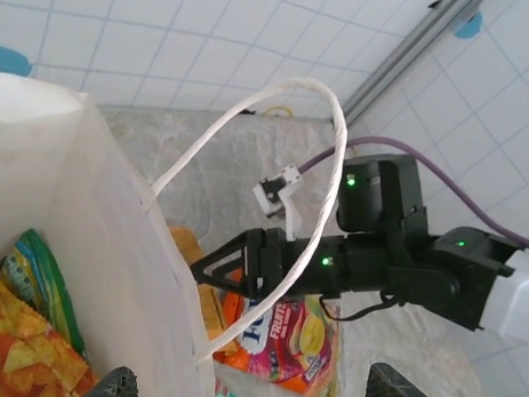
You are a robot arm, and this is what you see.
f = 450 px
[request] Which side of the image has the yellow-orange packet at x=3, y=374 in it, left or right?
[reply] Left
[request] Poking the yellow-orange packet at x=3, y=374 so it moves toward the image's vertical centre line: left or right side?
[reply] Left
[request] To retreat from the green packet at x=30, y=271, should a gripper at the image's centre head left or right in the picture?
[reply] Right
